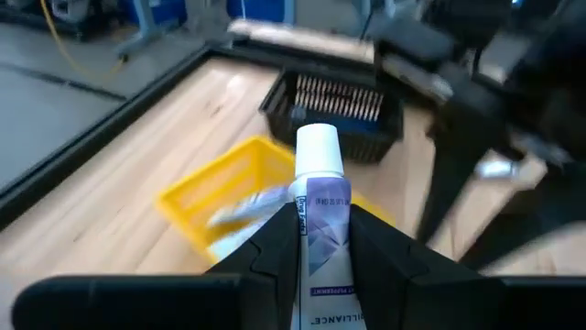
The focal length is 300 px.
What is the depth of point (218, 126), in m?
0.377
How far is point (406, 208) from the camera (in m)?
0.304
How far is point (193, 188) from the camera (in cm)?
24.3
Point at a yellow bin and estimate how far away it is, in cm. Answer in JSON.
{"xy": [255, 168], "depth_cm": 28.8}
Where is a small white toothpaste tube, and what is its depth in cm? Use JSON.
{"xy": [326, 306], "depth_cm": 8.4}
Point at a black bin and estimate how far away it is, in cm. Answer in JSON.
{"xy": [309, 97], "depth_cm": 40.4}
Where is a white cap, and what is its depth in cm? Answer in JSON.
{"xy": [318, 157], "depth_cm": 10.2}
